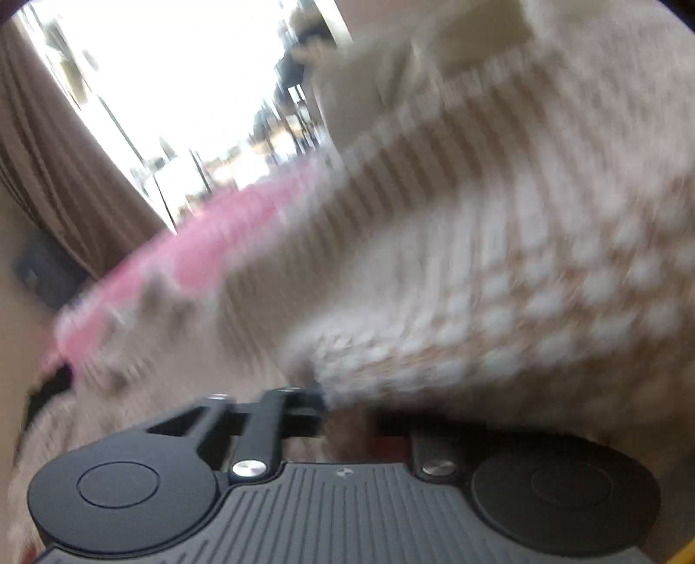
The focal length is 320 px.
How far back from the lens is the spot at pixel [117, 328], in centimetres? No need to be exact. 36 cm
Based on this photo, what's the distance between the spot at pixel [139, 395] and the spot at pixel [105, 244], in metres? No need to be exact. 1.37 m
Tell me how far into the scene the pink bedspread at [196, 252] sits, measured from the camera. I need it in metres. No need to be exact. 0.44 m
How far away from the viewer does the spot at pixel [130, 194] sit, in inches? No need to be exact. 45 in
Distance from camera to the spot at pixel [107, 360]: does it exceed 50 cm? no
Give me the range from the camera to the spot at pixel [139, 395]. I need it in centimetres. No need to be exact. 26 cm
